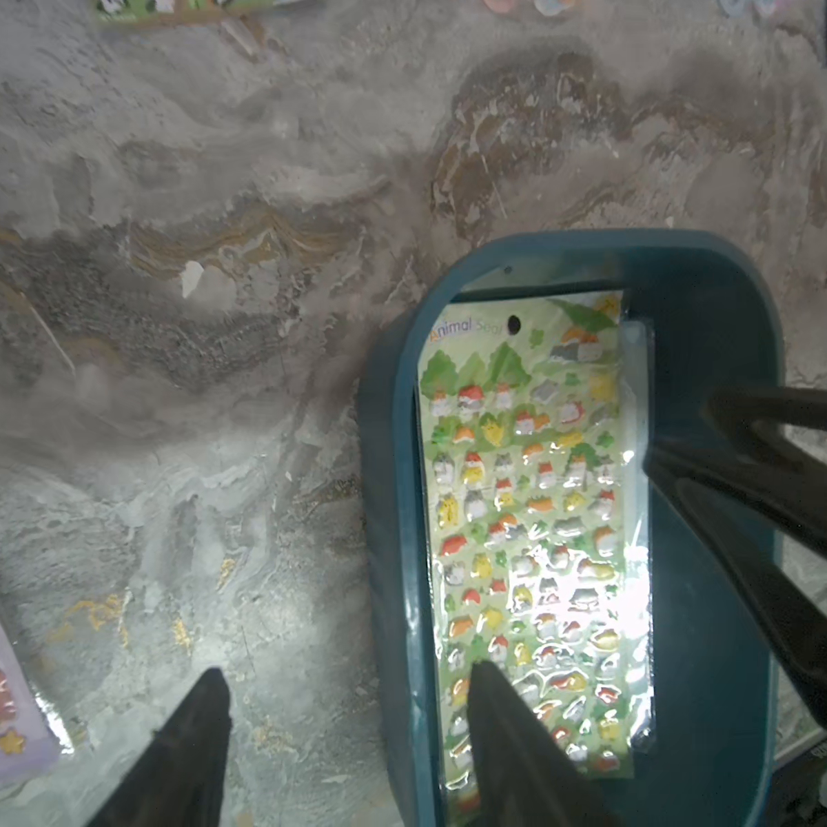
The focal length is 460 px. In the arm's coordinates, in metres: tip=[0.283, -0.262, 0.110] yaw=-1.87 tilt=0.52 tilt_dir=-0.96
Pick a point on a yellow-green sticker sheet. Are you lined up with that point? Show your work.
Yellow-green sticker sheet: pixel (519, 391)
Spot straight below the gripper: (269, 542)
Gap right in the image ≈ 0.100 m
Gap up in the image ≈ 0.055 m
Image right, in the arm's axes = (cos(yaw), sin(yaw)) = (cos(-1.87), sin(-1.87)) = (-0.295, -0.956)
Image up, in the arm's axes = (-sin(yaw), cos(yaw)) = (0.956, -0.295)
Move = gap right × image right + gap up × image up = 0.100 × (-0.295, -0.956) + 0.055 × (0.956, -0.295) = (0.023, -0.112) m
Goal = tip + move = (0.283, -0.262) + (0.023, -0.112) = (0.306, -0.374) m
Length of the move = √(0.023² + (-0.112)²) = 0.114 m
Lined up (within 0.02 m)? 0.114 ≥ 0.02, so no
